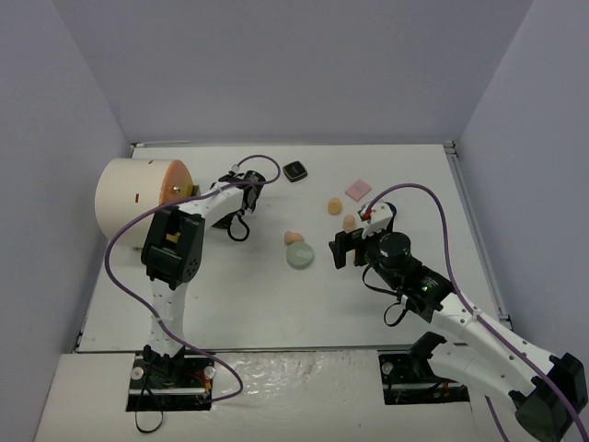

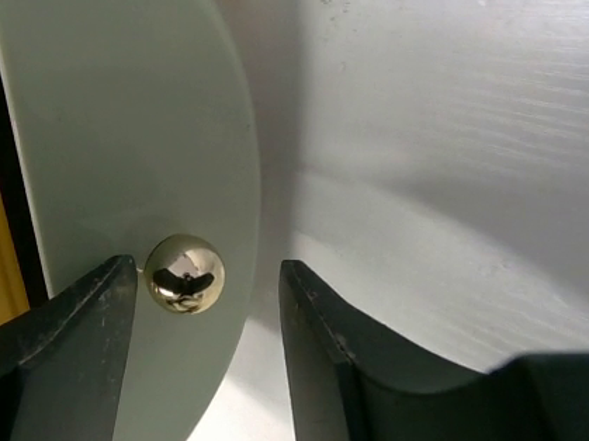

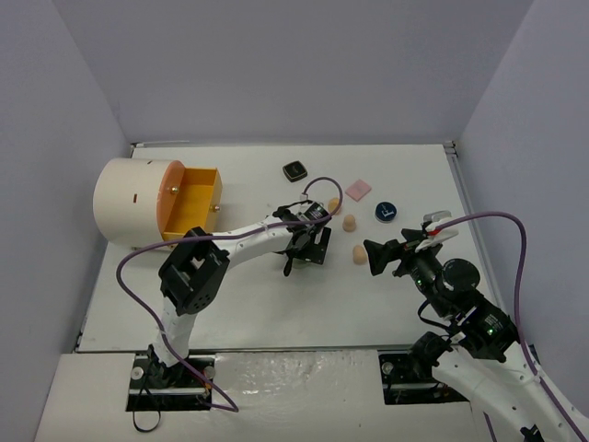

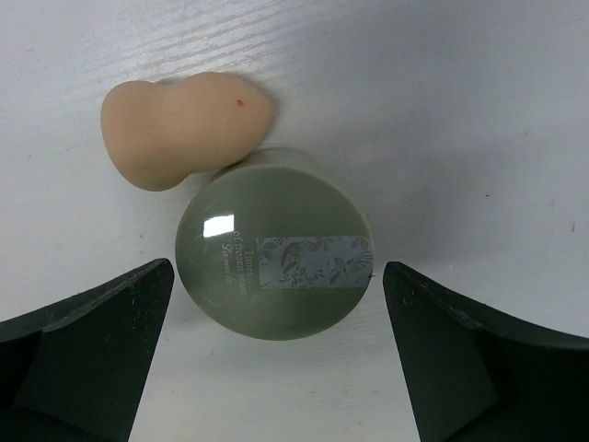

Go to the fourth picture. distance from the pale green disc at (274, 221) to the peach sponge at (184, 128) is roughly 4.3cm
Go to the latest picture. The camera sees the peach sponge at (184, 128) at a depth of 11.2cm.
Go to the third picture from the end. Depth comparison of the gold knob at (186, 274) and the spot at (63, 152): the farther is the gold knob at (186, 274).
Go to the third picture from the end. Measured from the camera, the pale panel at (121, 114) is 13.3cm away.
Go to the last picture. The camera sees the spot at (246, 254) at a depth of 13.5cm.
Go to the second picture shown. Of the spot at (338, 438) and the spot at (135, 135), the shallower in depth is the spot at (338, 438).
